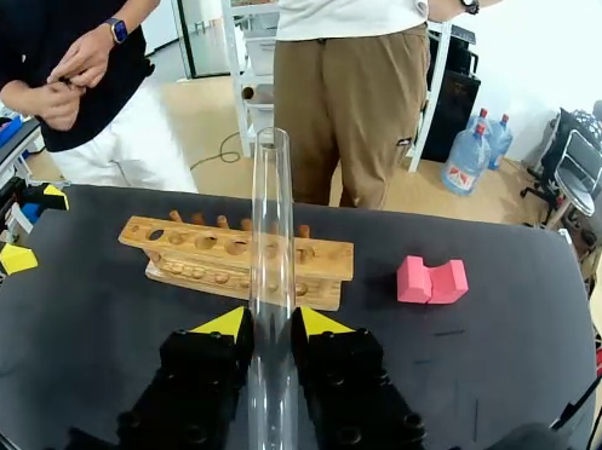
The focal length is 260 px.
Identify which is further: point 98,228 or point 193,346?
point 98,228

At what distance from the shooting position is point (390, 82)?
0.437m

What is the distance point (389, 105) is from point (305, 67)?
195 millimetres

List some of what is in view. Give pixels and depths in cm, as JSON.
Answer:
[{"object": "test tube", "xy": [273, 212], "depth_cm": 11.9}, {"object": "wooden rack", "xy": [235, 259], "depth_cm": 21.6}]

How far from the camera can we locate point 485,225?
35.3cm

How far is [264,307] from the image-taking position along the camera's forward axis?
101 mm

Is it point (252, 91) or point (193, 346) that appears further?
point (252, 91)

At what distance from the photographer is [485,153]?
1183 millimetres

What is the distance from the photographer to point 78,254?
0.294 metres

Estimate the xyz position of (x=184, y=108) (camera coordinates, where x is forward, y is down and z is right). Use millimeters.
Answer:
(2221, -1195, -1168)

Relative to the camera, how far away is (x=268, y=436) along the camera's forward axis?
8.5 cm

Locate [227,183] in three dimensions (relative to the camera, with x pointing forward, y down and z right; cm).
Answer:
(151.8, -25.7, -45.3)

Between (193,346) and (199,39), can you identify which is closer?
(193,346)

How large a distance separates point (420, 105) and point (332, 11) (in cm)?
28.5

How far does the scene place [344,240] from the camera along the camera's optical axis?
1.098 feet

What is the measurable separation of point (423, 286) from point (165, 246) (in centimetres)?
27.1

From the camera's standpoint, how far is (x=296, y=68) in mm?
481

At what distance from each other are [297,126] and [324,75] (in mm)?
158
